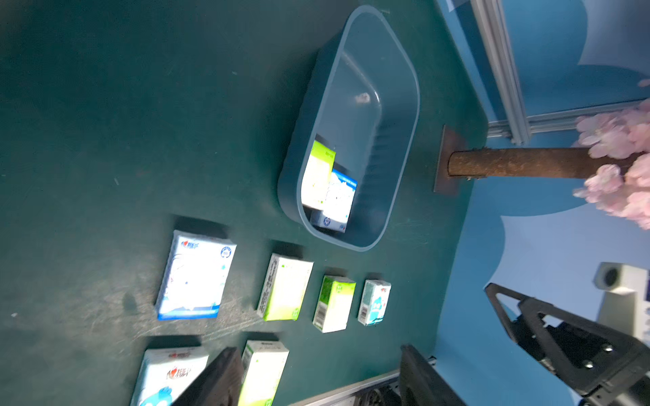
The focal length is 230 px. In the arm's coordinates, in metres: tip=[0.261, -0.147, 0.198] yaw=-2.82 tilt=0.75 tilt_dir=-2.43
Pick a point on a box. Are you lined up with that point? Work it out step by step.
Box: at (289, 271)
Going straight down, the gripper lands at: (210, 248)
Gap right in the picture ~ 0.085 m
Gap up in the picture ~ -0.047 m
Picture right, in the arm's axes = (cos(yaw), sin(yaw)) = (cos(-2.82), sin(-2.82)) = (-0.949, -0.316)
Picture up, in the arm's axes = (-sin(yaw), cos(yaw)) = (0.316, -0.949)
Move = gap right * picture right + gap up * picture up = 0.085 * (-0.949, -0.316) + (-0.047) * (0.316, -0.949) = (-0.096, 0.018) m
New position = tip + move = (0.261, -0.147) + (-0.096, 0.018) = (0.165, -0.129) m
Length of the move = sqrt((-0.096)**2 + 0.018**2) = 0.098 m
Lined up (within 0.02 m)? 0.098 >= 0.02, so no
